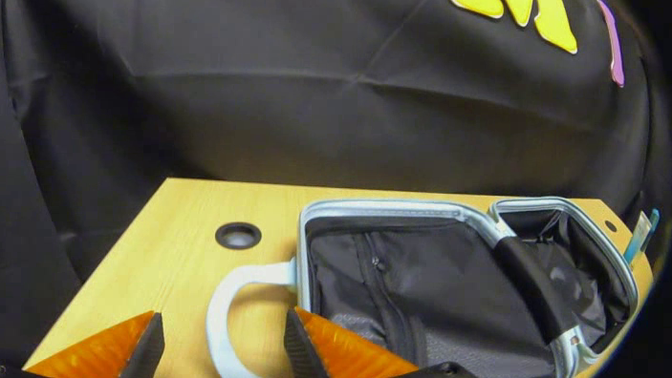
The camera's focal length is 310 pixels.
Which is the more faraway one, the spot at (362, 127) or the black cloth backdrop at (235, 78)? I'd go with the spot at (362, 127).
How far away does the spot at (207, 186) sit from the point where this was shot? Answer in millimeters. It's roughly 404 mm from the lens.
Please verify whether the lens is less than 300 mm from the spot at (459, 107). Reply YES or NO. NO
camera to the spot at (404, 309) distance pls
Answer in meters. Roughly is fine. Looks like 0.21 m.
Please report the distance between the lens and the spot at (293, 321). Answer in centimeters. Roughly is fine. Roughly 13 cm from the viewpoint.
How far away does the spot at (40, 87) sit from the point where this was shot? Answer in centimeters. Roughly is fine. The depth is 27 cm.
